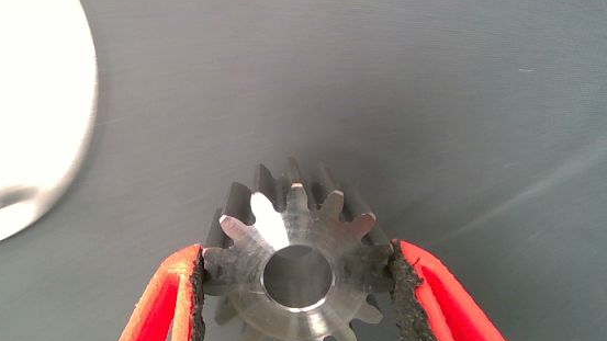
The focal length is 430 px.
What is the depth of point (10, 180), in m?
0.150
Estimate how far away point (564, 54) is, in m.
0.140
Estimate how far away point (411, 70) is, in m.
0.144
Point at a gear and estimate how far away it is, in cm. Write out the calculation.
Pixel: (301, 271)
Endpoints: (204, 259), (388, 259)
Size in pixels = 388 − 204 = 184 px
Real size ≈ 3.8 cm
Depth = focal length × real size ÷ size in pixels = 430 × 3.8 ÷ 184 = 8.9 cm
